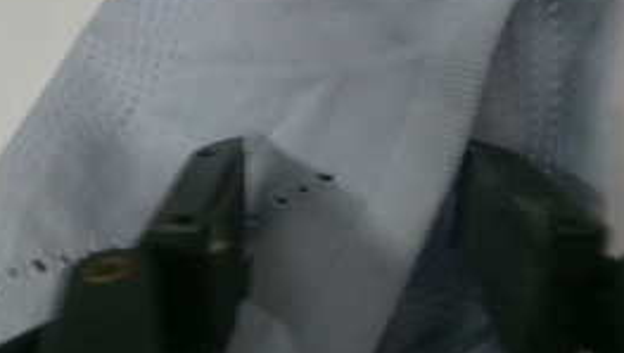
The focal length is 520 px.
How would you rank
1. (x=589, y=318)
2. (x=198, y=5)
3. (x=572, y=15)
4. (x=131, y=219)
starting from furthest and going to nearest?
(x=198, y=5), (x=131, y=219), (x=572, y=15), (x=589, y=318)

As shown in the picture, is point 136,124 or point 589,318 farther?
point 136,124

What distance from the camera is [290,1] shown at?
13.2cm

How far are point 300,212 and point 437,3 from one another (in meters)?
0.050

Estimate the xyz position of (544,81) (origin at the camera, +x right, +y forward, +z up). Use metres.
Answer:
(0.047, 0.104, 0.019)

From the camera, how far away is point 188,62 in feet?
0.461

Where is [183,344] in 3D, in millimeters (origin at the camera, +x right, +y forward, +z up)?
(-19, 77, -25)

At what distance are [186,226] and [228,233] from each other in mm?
11

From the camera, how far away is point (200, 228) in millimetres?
74

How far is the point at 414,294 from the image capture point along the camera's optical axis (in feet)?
0.341

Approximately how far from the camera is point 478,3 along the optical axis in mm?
93

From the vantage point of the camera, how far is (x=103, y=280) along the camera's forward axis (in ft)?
0.221

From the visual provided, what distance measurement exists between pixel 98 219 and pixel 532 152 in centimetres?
10.0

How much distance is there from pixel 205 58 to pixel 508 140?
0.263ft

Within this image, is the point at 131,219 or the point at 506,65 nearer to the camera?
the point at 506,65

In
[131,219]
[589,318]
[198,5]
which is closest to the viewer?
[589,318]

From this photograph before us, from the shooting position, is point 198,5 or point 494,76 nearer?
point 494,76

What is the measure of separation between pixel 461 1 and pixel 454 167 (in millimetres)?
31

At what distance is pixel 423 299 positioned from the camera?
4.10 inches

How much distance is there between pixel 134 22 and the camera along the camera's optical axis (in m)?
0.155

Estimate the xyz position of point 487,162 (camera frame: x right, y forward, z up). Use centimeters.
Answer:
(3.1, 9.3, 0.3)

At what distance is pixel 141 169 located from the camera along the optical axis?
13.2 centimetres

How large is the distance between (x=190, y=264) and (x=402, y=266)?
36 millimetres
